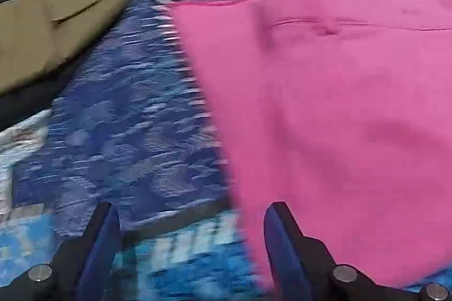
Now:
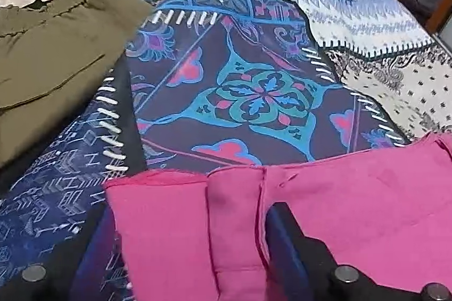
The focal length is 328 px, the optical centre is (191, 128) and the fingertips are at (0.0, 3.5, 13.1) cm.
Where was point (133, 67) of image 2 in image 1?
out of view
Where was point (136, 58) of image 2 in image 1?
out of view
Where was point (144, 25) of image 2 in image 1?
out of view
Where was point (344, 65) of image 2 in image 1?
out of view
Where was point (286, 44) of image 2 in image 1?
out of view
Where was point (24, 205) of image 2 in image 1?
[87, 88]
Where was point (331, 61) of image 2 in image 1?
out of view
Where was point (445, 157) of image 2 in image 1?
out of view
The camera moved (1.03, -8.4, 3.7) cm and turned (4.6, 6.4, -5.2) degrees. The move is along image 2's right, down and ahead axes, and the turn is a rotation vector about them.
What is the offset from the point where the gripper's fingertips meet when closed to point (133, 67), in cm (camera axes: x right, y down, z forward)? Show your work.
Match in image 1: out of view, so can't triangulate
Estimated depth ≈ 23.7 cm
Right of the camera = (x - centre x) * depth / focal length = (133 - 191) * 23.7 / 328 = -4.2 cm
Down from the camera = (y - centre y) * depth / focal length = (67 - 128) * 23.7 / 328 = -4.4 cm
From the fingertips = (right, down, depth) - fingertips = (-4.2, -4.4, 23.7) - (0.0, 3.5, 13.1) = (-4.2, -7.9, 10.6) cm
Between the fingers? no
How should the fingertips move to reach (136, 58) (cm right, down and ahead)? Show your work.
Match in image 1: out of view, so can't triangulate
Estimated depth ≈ 24.0 cm
Right of the camera = (x - centre x) * depth / focal length = (136 - 191) * 24.0 / 328 = -4.0 cm
Down from the camera = (y - centre y) * depth / focal length = (58 - 128) * 24.0 / 328 = -5.1 cm
From the fingertips = (right, down, depth) - fingertips = (-4.0, -5.1, 24.0) - (0.0, 3.5, 13.1) = (-4.0, -8.6, 10.9) cm
Between the fingers? no
